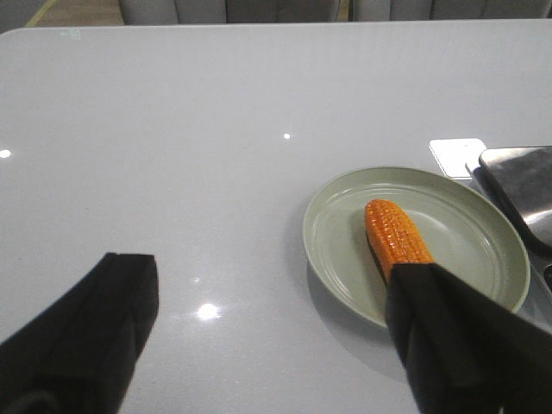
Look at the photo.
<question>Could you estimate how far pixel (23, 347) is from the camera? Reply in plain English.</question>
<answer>7.4 cm.</answer>
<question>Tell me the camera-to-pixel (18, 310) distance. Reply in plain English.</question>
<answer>The depth is 35.4 cm.</answer>
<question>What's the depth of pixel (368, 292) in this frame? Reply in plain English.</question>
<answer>36.0 cm from the camera.</answer>
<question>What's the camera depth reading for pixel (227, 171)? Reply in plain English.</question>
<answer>Depth: 48.8 cm.</answer>
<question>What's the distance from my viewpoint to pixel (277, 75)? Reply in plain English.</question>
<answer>I'd estimate 65.8 cm.</answer>
